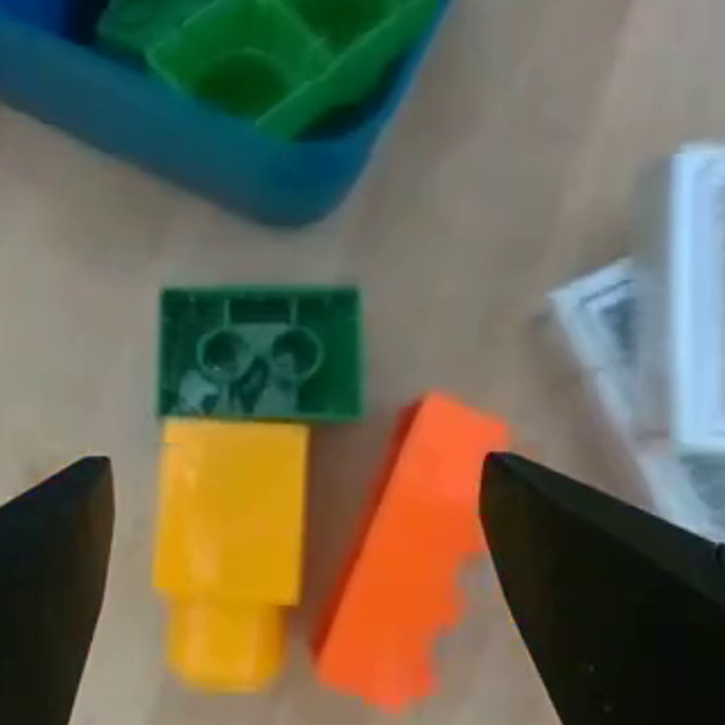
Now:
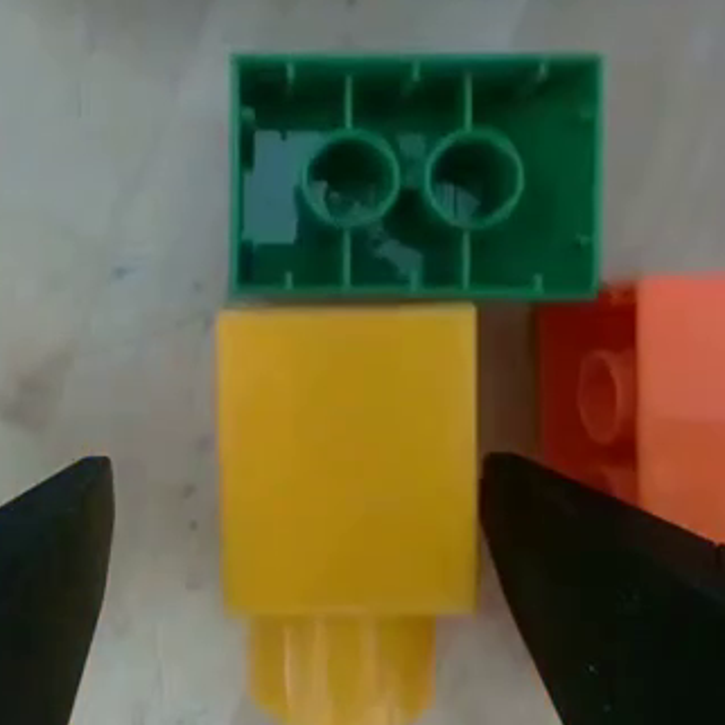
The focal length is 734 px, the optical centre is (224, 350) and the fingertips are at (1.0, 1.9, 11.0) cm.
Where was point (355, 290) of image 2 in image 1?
[231, 413]
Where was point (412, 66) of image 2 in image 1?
[260, 295]
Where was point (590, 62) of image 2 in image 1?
[354, 292]
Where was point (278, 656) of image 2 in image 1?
[186, 625]
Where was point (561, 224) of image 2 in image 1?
[343, 378]
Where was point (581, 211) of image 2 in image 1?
[352, 370]
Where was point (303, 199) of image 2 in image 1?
[200, 365]
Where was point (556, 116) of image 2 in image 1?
[341, 319]
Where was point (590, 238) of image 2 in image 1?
[357, 385]
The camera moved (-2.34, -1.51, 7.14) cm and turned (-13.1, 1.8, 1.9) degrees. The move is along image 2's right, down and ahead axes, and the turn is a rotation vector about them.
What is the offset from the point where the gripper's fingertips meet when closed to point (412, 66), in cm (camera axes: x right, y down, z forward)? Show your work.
Match in image 1: (260, 295)
Lens distortion: small
Corrected for the turn = (260, 295) rotated by (13.1, -1.8, -1.9) degrees = (233, 120)
Shift in x = 233 - 412 = -179 px
Pixels from centre = 233 - 224 = 9 px
Depth = (focal length * move right - pixels from centre * move ahead) / shift = (734 * (-2.34) - 9 * 7.14) / (-179) = (-1717.56 - 64.26) / (-179) = -1781.82 / (-179) = 10.0 cm
Right of the camera = (x - centre x) * depth / focal length = (412 - 224) * 10.0 / 734 = 2.6 cm
Down from the camera = (y - centre y) * depth / focal length = (66 - 350) * 10.0 / 734 = -3.9 cm
Offset = (right, down, depth) - fingertips = (2.6, -3.9, 10.0) - (1.0, 1.9, 11.0) = (1.6, -5.8, -1.0) cm
If I closed now, would that point be between the fingertips? no
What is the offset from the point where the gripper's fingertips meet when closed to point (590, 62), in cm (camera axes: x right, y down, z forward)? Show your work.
Match in image 1: (354, 292)
Lens distortion: small
Corrected for the turn = (354, 292) rotated by (13.1, -1.8, -1.9) degrees = (331, 114)
Shift in x = 331 - 590 = -259 px
Pixels from centre = 331 - 224 = 107 px
Depth = (focal length * move right - pixels from centre * move ahead) / shift = (734 * (-2.34) - 107 * 7.14) / (-259) = (-1717.56 - 763.98) / (-259) = -2481.54 / (-259) = 9.6 cm
Right of the camera = (x - centre x) * depth / focal length = (590 - 224) * 9.6 / 734 = 4.8 cm
Down from the camera = (y - centre y) * depth / focal length = (62 - 350) * 9.6 / 734 = -3.8 cm
Offset = (right, down, depth) - fingertips = (4.8, -3.8, 9.6) - (1.0, 1.9, 11.0) = (3.8, -5.7, -1.4) cm
If I closed now, would that point be between the fingertips? no
